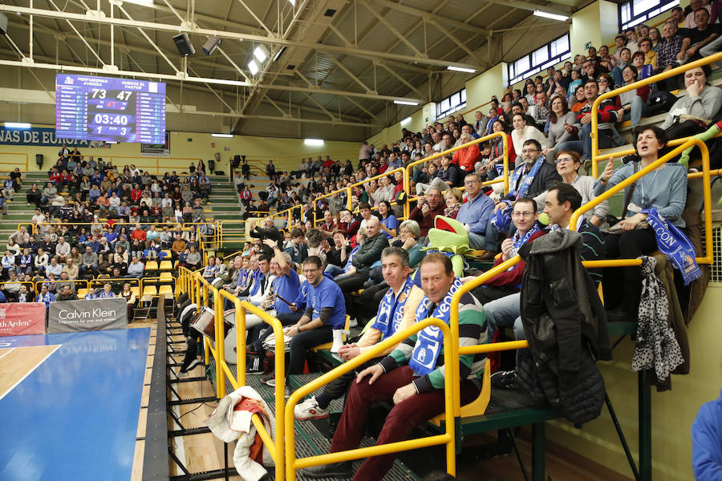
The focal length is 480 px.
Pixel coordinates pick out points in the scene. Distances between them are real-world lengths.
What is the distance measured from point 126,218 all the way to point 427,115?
12016 mm

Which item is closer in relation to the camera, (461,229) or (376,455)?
(376,455)

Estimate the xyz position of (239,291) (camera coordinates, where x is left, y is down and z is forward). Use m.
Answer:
(2.03, 0.85, 7.94)

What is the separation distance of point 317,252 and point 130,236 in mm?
11428

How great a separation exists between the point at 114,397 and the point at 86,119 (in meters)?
8.15

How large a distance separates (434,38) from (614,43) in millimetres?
5961

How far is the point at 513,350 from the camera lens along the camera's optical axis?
3.79 metres

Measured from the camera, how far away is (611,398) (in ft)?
12.1

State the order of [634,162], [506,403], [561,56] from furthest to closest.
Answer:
[561,56], [634,162], [506,403]

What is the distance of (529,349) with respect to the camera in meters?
2.66

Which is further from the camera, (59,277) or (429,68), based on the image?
(429,68)

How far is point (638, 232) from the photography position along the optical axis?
10.4ft

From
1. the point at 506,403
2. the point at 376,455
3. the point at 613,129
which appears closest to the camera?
the point at 376,455

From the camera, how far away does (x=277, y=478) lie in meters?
1.99

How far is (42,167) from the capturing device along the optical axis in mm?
21734

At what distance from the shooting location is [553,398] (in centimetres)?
254

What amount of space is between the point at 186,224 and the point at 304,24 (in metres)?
9.41

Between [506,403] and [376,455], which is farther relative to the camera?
[506,403]

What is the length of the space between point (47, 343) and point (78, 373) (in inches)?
142

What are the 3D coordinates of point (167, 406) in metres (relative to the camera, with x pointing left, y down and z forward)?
(1.96, 1.67, 4.81)

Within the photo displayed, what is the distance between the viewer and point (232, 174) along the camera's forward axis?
949 inches

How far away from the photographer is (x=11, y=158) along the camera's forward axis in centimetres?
2145

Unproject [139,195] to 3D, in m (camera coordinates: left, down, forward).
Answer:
(8.98, -1.84, 19.36)
